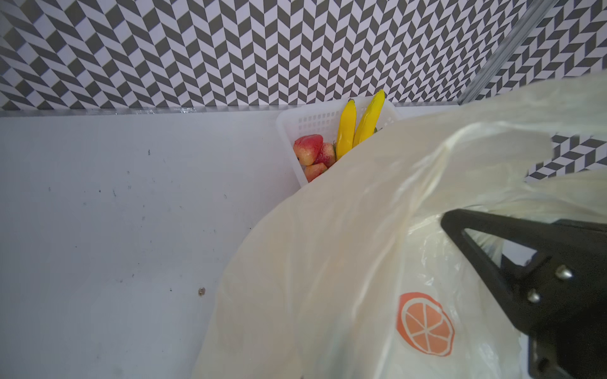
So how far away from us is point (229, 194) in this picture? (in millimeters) That's 426 mm.
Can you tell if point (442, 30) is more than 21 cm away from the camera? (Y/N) Y.
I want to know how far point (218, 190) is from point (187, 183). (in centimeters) approx 6.2 cm
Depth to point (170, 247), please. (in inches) Roughly 14.2 in.
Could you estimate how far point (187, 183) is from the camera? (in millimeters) Estimated at 418 mm.
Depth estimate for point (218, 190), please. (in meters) Roughly 0.425 m.
